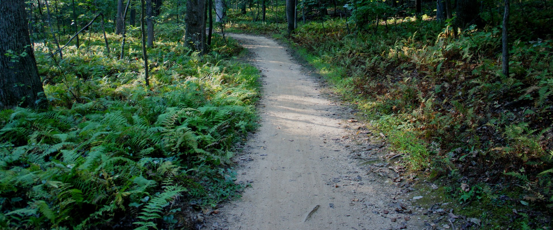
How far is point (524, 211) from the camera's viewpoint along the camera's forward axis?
4125mm

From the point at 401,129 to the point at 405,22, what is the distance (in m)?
11.3

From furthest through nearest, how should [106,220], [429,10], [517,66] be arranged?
[429,10], [517,66], [106,220]

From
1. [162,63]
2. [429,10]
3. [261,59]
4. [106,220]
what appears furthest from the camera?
[429,10]

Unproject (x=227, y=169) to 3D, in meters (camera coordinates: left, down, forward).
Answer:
(0.98, 1.09, 5.92)

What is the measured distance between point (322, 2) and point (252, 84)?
22.5 metres

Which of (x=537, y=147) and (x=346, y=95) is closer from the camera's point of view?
(x=537, y=147)

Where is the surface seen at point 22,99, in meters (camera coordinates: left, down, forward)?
(5.78, -0.36, 6.69)

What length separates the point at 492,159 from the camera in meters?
5.06

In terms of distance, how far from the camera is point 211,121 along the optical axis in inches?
293

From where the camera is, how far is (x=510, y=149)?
4.92m

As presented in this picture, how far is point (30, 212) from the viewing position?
10.9 ft

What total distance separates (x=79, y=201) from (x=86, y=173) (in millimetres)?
485

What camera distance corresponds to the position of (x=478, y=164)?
5.17m

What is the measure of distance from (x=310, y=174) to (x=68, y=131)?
5130mm

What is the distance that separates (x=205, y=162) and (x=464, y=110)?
574 cm

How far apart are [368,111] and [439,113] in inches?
88.7

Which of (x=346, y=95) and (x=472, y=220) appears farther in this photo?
(x=346, y=95)

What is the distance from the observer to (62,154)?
16.8 ft

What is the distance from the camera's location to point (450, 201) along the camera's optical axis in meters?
4.73

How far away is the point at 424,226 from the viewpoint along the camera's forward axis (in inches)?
171

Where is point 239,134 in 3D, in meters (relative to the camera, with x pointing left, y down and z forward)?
(0.94, 0.51, 7.55)

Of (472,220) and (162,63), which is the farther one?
(162,63)
